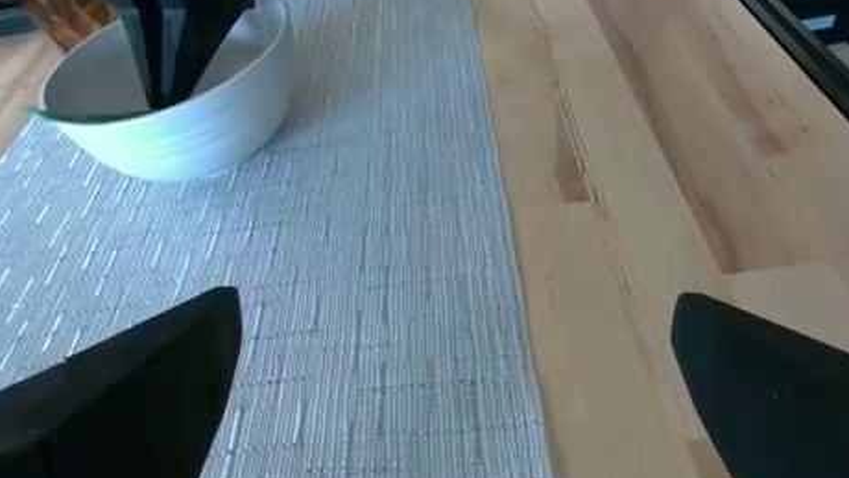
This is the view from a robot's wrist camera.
### In the photo, does the placemat at (381, 429) appear to the left of the hand? Write 1 for yes and 0 for no.
1

### Along the approach axis only, how far from the fingertips to the placemat at (381, 429)? Round it. Tell me briefly.
0.10 m from the fingertips.

### What up/down adjustment of the end effector, in its own frame, centers it on the placemat at (381, 429)? Round it. Tell me briefly.
Go 0.11 m down.

